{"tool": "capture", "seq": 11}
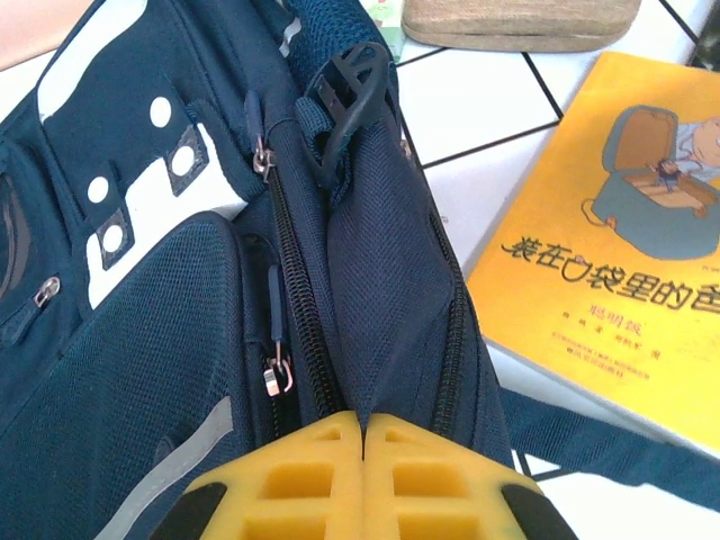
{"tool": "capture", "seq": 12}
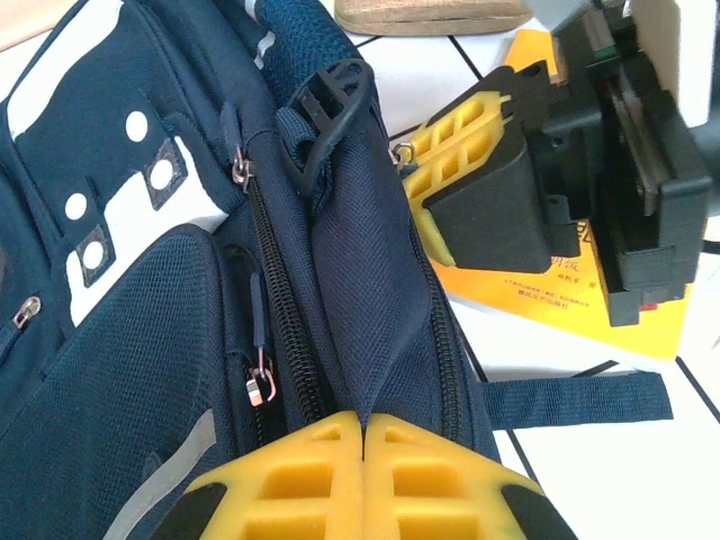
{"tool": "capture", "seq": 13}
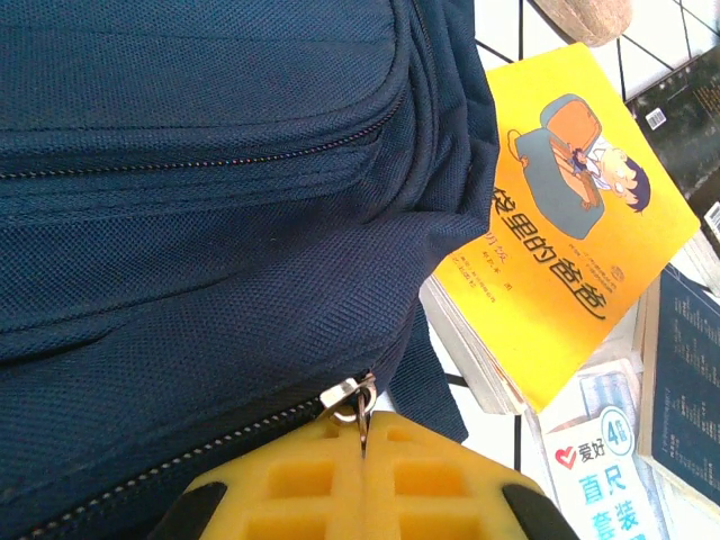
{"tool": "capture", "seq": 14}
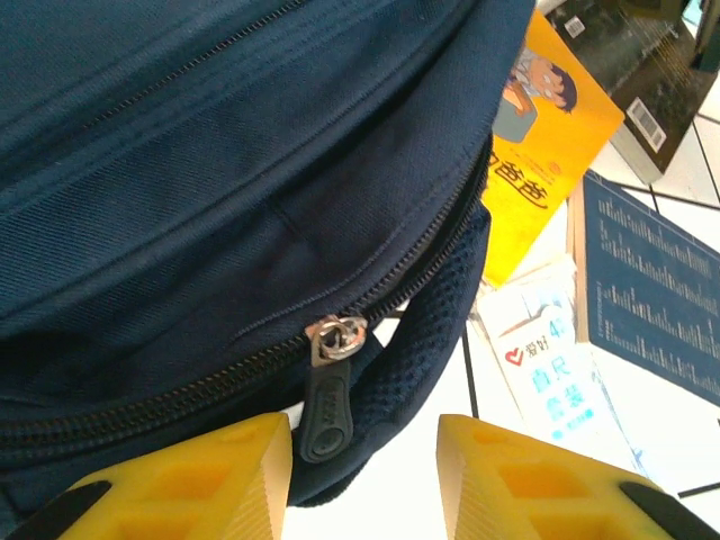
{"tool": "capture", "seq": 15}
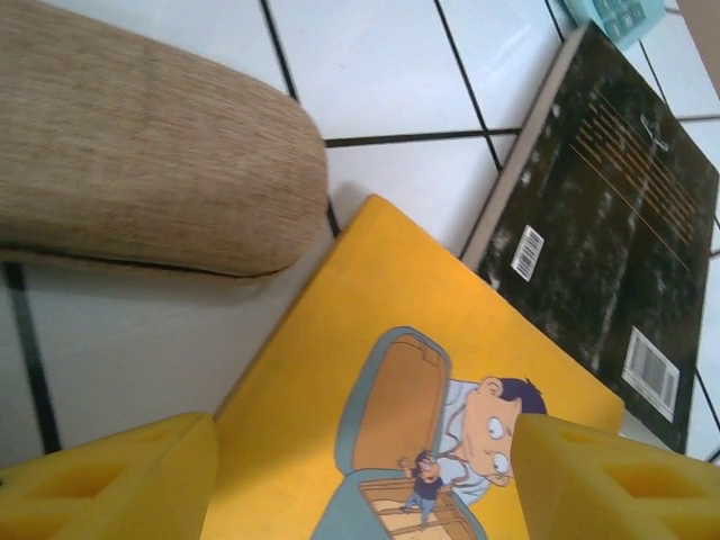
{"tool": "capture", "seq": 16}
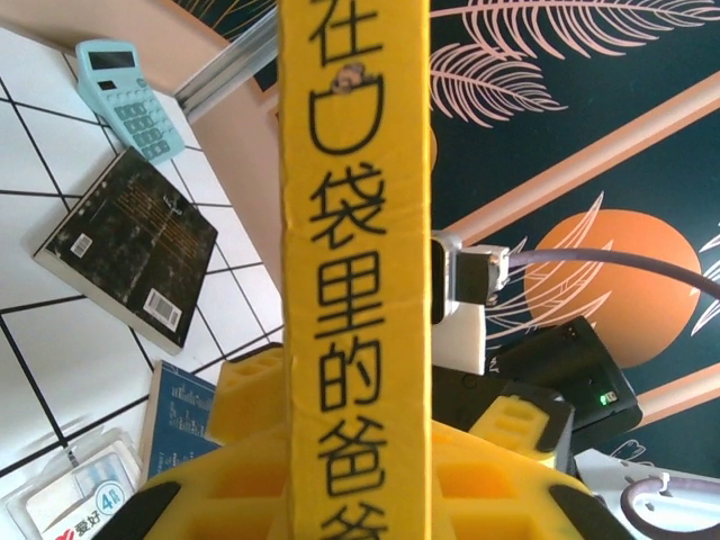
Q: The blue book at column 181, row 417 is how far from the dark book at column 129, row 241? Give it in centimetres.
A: 17.7 cm.
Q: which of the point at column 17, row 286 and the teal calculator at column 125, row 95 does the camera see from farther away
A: The teal calculator at column 125, row 95.
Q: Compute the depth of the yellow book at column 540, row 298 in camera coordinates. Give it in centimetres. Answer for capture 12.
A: 25.1 cm.
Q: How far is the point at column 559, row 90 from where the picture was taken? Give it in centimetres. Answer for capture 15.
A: 23.4 cm.
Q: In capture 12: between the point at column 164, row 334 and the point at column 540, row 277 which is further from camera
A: The point at column 540, row 277.
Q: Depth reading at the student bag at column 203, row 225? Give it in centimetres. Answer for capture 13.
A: 10.1 cm.
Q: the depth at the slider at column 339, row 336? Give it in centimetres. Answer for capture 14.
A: 9.3 cm.
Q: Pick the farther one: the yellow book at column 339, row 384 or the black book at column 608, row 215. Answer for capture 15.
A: The black book.
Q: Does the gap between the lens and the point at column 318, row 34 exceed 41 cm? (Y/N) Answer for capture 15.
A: N.
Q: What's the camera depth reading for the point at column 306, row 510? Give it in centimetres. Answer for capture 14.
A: 16.1 cm.
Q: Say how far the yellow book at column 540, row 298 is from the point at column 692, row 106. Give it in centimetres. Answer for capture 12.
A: 15.3 cm.
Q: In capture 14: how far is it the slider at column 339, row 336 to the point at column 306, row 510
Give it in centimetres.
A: 10.0 cm.
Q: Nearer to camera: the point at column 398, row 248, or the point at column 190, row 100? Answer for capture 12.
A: The point at column 398, row 248.
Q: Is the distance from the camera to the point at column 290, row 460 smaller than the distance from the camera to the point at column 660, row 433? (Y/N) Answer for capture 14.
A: Y.
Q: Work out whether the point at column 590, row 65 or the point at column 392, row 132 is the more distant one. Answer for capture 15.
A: The point at column 590, row 65.
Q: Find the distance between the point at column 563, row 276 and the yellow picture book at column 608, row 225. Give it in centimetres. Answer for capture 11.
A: 3.9 cm.
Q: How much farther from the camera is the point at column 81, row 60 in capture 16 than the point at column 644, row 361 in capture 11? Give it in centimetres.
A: 26.1 cm.
